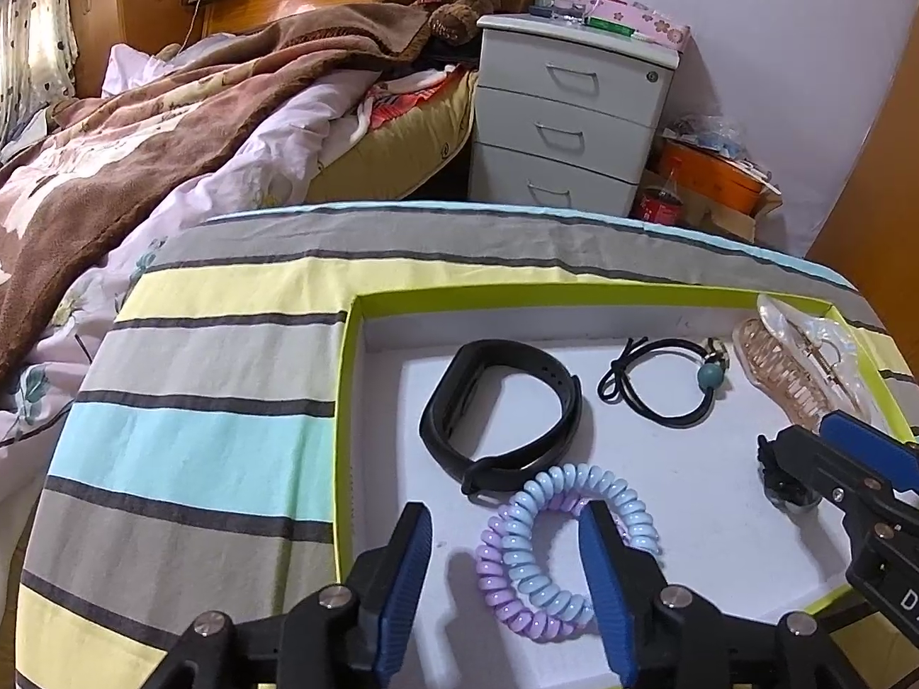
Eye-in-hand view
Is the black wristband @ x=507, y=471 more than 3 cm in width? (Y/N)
Y
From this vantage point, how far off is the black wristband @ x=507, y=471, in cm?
About 14.2 cm
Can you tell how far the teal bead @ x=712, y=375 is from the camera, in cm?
About 18.7 cm
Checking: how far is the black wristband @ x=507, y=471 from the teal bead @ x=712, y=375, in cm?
About 11.2 cm
